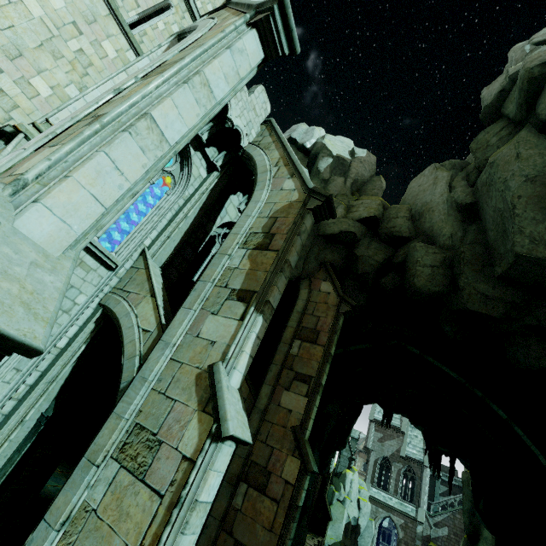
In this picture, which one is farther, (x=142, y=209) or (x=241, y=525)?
(x=142, y=209)

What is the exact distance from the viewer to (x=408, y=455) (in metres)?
40.0

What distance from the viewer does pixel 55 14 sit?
22.8 feet

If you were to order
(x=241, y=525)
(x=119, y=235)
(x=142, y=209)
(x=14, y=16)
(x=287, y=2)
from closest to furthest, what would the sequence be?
(x=287, y=2) → (x=14, y=16) → (x=241, y=525) → (x=119, y=235) → (x=142, y=209)

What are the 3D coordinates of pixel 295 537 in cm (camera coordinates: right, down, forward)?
(142, 1661, 1717)

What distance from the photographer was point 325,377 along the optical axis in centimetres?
1088

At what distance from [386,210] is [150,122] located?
14.1 m

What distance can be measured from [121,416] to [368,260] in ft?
39.2

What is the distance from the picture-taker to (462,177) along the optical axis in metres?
13.4

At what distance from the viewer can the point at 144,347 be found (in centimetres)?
667

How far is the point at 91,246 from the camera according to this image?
812 cm

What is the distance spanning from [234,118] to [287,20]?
665cm

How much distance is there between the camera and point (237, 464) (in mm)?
9555

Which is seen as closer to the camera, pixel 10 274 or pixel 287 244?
pixel 10 274

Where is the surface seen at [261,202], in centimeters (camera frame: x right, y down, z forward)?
(-37, -227, 879)

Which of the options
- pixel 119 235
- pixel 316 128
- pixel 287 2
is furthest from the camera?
pixel 316 128

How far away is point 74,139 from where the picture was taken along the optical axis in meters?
2.88

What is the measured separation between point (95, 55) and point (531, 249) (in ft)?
45.4

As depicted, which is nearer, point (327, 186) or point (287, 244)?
point (287, 244)

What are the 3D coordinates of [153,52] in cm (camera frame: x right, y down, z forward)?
(-382, -707, 876)

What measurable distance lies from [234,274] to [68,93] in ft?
21.8

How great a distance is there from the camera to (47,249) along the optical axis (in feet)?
8.62

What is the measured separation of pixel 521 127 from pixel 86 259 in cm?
1588
